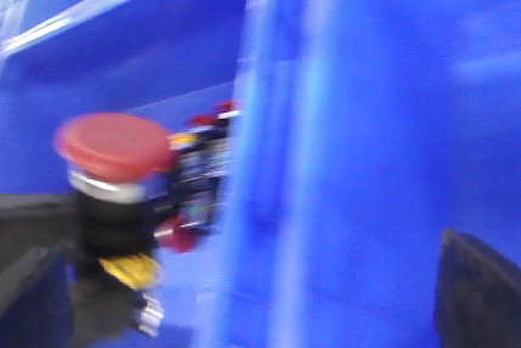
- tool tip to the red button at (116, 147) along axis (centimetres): 8
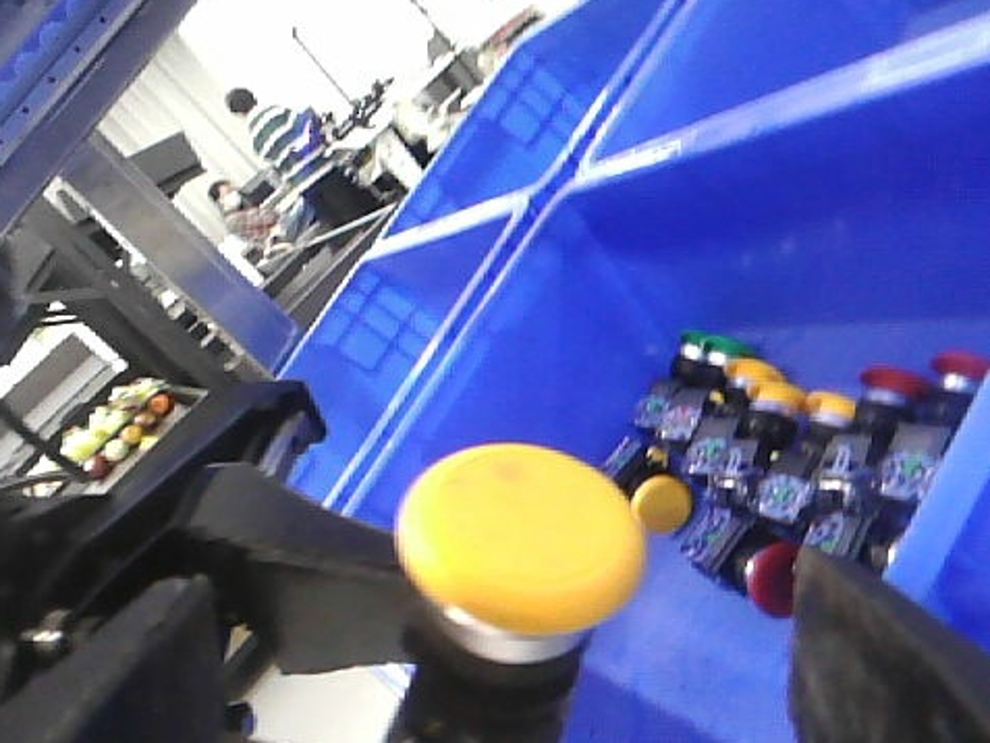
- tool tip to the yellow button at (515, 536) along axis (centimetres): 4
